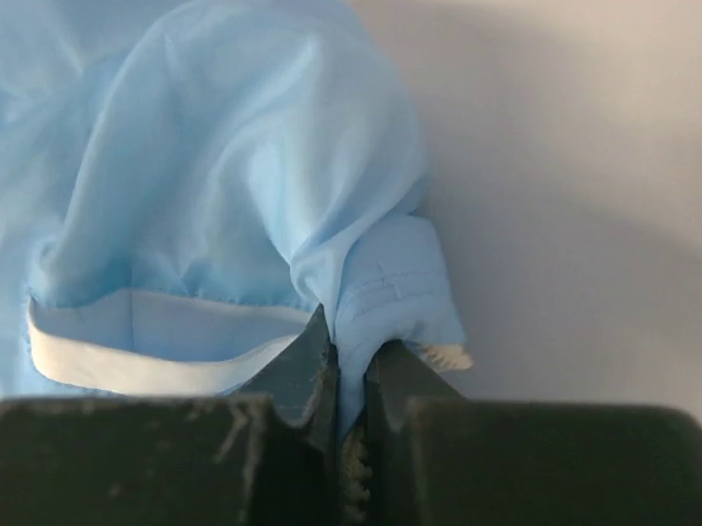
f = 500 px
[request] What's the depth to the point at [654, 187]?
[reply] 16.2 centimeters
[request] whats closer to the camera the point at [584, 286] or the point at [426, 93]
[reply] The point at [584, 286]
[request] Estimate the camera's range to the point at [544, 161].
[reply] 19.2 centimeters
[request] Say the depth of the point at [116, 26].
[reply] 18.5 centimeters
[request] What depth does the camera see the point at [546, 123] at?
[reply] 19.2 centimeters
